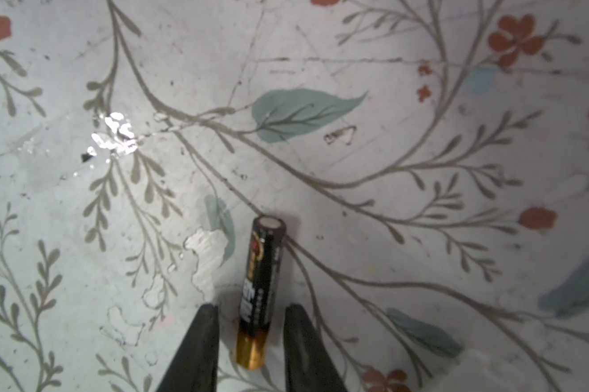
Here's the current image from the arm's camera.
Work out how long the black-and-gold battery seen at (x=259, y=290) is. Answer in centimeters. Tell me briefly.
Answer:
The estimated length of the black-and-gold battery seen at (x=259, y=290) is 4.5 cm.
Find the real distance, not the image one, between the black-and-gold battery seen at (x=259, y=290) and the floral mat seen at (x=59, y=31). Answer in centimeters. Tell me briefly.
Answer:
The black-and-gold battery seen at (x=259, y=290) and the floral mat seen at (x=59, y=31) are 9.4 cm apart.
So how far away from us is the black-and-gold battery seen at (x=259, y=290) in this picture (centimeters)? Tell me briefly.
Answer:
From the viewpoint of this photo, the black-and-gold battery seen at (x=259, y=290) is 8.6 cm away.
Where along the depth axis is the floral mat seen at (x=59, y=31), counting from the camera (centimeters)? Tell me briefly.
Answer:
Looking through the camera, the floral mat seen at (x=59, y=31) is about 9.1 cm away.
